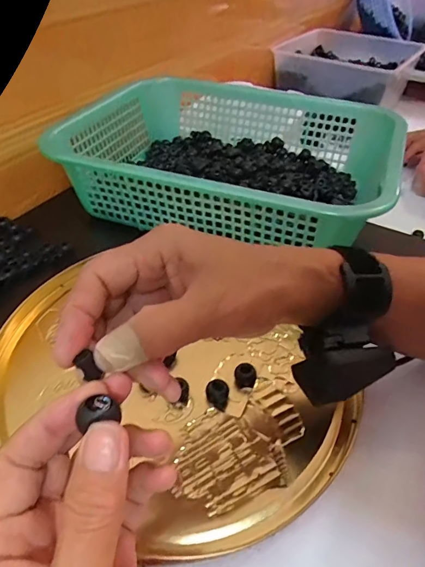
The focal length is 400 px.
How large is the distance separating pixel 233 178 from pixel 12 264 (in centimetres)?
28.7

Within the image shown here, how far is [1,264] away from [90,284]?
0.944ft

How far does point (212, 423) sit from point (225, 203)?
21.1cm

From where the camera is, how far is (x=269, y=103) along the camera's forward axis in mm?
620

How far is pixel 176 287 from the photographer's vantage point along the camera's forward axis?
0.206 metres

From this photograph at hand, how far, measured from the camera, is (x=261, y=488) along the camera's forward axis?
0.866 feet

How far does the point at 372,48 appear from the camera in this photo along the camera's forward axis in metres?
1.229

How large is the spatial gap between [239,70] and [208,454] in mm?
1095

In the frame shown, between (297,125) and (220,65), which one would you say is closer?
(297,125)

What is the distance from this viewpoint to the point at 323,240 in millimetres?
391

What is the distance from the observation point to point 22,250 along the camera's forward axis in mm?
454

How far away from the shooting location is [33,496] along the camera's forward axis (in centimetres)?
16.0

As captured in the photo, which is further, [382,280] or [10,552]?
[382,280]

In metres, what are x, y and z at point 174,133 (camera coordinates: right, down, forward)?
(-0.064, -0.250, 0.674)

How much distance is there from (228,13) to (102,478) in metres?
1.142

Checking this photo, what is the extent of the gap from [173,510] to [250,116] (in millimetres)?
550

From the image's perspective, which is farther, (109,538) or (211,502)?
(211,502)

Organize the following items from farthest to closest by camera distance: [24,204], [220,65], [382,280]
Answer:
[220,65]
[24,204]
[382,280]

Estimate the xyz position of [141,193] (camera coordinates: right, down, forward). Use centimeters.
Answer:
(-7.7, -9.8, 44.2)

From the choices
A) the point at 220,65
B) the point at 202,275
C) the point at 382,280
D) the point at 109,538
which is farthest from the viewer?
the point at 220,65

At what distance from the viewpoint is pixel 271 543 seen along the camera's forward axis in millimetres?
245

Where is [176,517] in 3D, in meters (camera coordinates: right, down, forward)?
(-0.022, 0.146, 0.252)

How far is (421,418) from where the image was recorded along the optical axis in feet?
1.060
